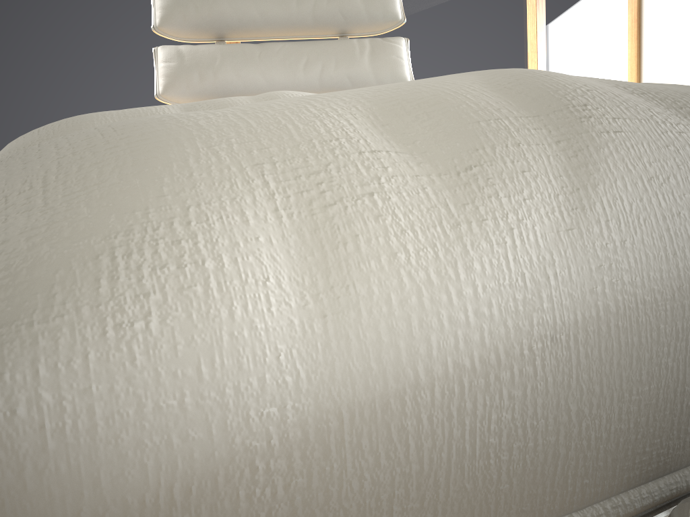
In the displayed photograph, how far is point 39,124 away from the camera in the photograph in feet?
6.76

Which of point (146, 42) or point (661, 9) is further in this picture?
point (661, 9)

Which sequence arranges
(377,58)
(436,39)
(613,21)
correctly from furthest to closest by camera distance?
1. (613,21)
2. (436,39)
3. (377,58)

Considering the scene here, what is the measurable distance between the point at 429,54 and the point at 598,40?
138 cm

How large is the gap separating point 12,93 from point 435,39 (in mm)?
1921

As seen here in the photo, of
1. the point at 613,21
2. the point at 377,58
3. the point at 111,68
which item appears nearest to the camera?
the point at 377,58

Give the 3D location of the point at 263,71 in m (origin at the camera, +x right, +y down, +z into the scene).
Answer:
(-0.17, -0.36, 1.27)

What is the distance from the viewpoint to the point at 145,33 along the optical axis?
2.23 m

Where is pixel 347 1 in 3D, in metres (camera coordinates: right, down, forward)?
(0.01, -0.53, 1.32)

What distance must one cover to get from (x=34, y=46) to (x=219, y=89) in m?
1.15

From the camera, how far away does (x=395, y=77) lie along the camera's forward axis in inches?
51.9

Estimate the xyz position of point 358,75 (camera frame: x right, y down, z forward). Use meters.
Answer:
(0.03, -0.36, 1.30)

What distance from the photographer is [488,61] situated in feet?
10.5

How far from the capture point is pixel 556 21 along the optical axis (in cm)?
347

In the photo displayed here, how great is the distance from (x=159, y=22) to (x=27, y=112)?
1012 mm

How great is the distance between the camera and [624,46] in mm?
3838

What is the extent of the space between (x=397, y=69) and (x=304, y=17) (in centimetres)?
24

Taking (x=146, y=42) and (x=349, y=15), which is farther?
(x=146, y=42)

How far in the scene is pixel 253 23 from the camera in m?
1.32

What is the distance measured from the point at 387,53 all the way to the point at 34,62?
4.52 feet

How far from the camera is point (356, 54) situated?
4.24 feet

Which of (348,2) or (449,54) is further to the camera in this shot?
(449,54)

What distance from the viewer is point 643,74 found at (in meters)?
3.90
